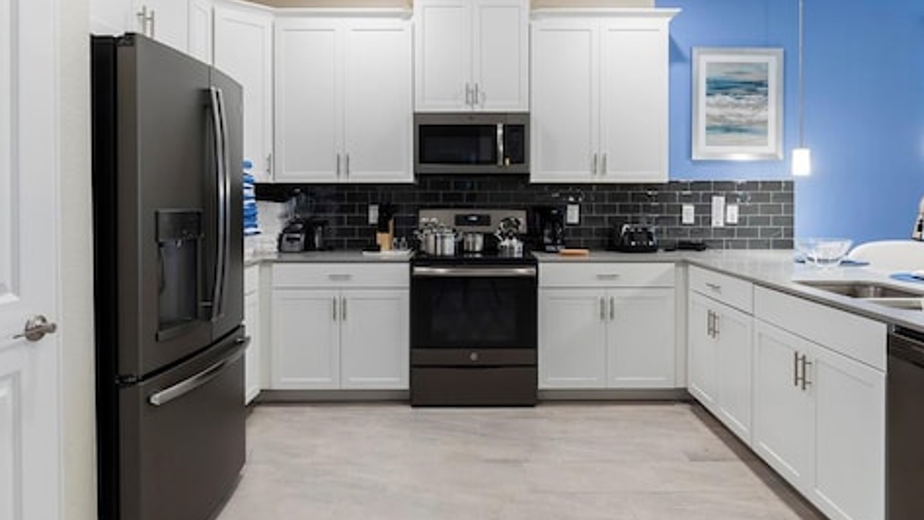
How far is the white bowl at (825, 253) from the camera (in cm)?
295.1
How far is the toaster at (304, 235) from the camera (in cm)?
399.7
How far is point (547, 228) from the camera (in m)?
4.12
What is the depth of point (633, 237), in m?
3.96
